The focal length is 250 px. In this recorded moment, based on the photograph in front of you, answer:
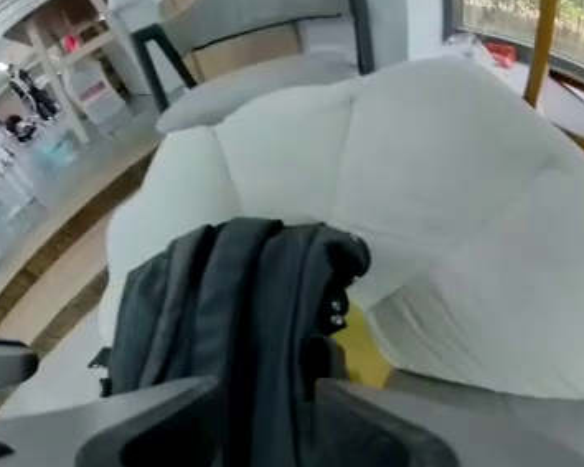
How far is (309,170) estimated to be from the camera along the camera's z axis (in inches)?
15.39

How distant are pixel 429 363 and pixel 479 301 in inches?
4.30

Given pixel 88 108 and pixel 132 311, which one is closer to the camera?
pixel 132 311

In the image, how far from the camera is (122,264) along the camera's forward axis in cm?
47.0

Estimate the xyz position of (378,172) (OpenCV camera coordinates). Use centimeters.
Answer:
(11.8, -8.3, 33.2)

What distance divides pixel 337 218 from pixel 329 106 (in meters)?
0.17

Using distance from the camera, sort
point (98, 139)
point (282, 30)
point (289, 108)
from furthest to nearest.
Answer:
point (98, 139) > point (282, 30) > point (289, 108)

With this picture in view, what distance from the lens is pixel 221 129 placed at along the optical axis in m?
0.42

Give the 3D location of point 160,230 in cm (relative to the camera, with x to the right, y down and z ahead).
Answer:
(-26.1, -1.0, 45.8)

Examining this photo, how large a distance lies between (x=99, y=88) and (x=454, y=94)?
197.8 centimetres

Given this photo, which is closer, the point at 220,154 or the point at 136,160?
the point at 220,154

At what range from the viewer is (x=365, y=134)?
0.33 meters

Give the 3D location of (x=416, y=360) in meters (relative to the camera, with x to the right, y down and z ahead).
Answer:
(0.180, 0.175, 0.310)

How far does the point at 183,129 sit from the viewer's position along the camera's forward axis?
45.3 centimetres

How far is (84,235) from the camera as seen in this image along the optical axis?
0.91m

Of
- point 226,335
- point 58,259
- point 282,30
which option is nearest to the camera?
point 226,335

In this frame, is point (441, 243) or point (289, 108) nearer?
point (441, 243)

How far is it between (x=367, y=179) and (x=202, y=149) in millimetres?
300

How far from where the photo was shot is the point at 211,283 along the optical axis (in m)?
0.25

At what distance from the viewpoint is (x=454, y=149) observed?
26.1 centimetres

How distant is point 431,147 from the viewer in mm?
278

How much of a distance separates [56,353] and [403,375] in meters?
1.18

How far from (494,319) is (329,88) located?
1.251 feet
